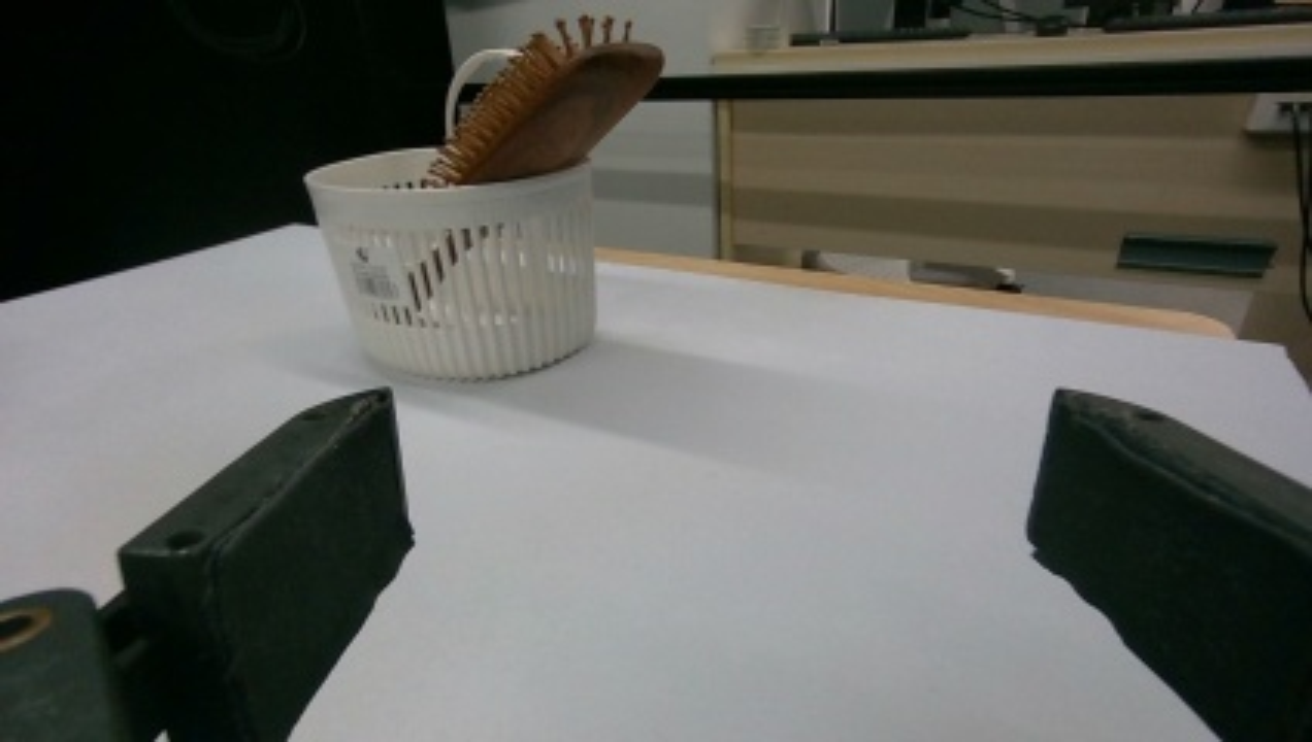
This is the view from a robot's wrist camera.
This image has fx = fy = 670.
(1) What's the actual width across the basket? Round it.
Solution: In reality, the basket is 0.13 metres wide.
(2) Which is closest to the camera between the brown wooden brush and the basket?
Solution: Of the brown wooden brush and the basket, the lower depth value goes to the brown wooden brush.
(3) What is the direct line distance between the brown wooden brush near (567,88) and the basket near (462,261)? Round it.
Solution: Measured in 3D, the distance from the brown wooden brush near (567,88) to the basket near (462,261) is 0.10 metres.
